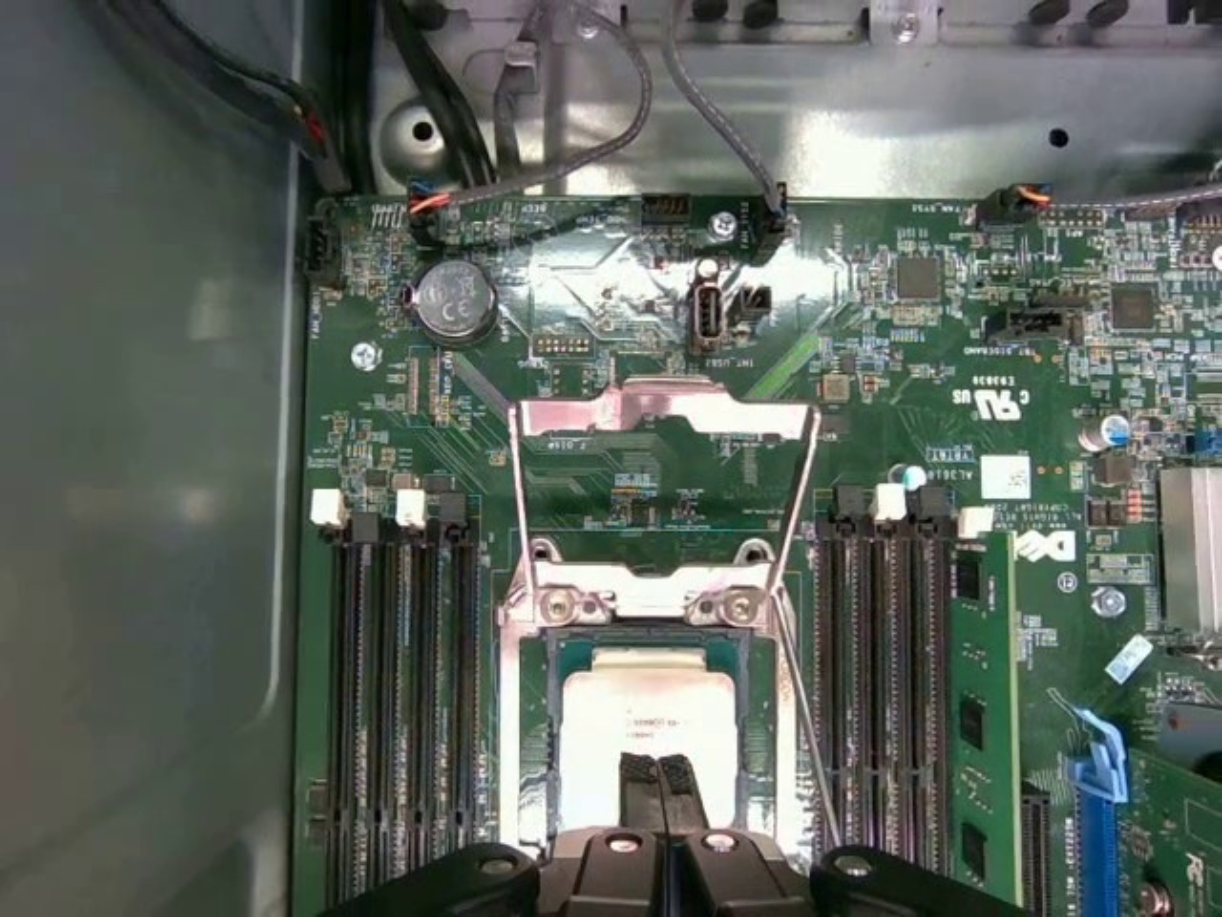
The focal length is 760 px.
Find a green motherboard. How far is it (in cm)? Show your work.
Location: (1007, 377)
Edge pixels: (301, 554), (1164, 556)
Size in the image = sqrt((1164 - 301)^2 + (556 - 554)^2) = 863 px
Real size ≈ 22.5 cm
Depth = focal length * real size / size in the image = 760 * 22.5 / 863 = 19.8 cm
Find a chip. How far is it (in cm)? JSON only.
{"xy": [919, 277], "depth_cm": 20.1}
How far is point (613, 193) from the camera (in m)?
0.215
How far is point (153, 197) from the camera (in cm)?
13.8
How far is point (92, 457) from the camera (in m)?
0.122
